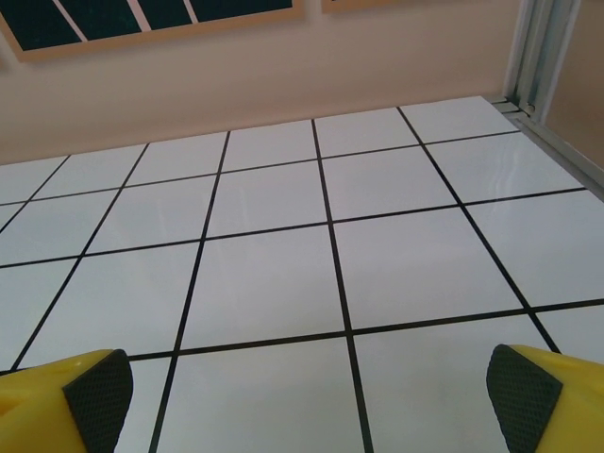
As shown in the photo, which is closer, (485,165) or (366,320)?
(366,320)

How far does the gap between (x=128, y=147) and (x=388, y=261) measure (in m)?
0.35

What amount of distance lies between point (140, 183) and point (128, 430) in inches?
9.97

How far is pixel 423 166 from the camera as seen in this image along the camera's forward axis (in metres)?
0.33

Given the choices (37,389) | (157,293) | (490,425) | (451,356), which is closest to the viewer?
(37,389)

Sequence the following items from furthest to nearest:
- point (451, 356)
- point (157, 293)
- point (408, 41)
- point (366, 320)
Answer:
point (408, 41), point (157, 293), point (366, 320), point (451, 356)

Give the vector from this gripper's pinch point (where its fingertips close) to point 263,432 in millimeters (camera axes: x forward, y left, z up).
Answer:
(80, 20, -60)

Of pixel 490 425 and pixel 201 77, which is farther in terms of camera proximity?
pixel 201 77

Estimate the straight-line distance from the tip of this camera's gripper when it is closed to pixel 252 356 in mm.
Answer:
121

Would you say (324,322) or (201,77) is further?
(201,77)

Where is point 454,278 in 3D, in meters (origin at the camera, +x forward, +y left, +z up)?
(0.228, -0.094, -0.030)

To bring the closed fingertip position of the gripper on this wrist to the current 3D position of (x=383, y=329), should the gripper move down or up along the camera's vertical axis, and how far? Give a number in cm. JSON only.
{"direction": "down", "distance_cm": 2.1}

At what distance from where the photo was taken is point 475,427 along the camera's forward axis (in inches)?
6.40

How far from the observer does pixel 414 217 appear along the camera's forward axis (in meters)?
0.28

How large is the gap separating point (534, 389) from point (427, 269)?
6.51 inches

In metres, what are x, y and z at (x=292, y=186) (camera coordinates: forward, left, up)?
(0.333, 0.009, 0.039)

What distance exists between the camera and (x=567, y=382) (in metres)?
0.07

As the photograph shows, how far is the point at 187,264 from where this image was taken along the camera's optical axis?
271 mm

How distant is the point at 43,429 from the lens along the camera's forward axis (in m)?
0.06

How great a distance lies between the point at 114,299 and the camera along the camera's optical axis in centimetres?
25.3

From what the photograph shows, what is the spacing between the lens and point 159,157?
0.41m

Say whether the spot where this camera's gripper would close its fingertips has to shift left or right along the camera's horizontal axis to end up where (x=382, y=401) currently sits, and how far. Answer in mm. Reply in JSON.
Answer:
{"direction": "right", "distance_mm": 37}

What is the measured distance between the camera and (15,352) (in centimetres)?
22.9

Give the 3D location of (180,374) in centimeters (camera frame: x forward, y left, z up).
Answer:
(20.3, 6.6, -7.9)

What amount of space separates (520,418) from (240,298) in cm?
18.1

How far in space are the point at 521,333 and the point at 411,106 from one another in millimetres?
309

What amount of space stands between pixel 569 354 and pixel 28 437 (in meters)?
0.22
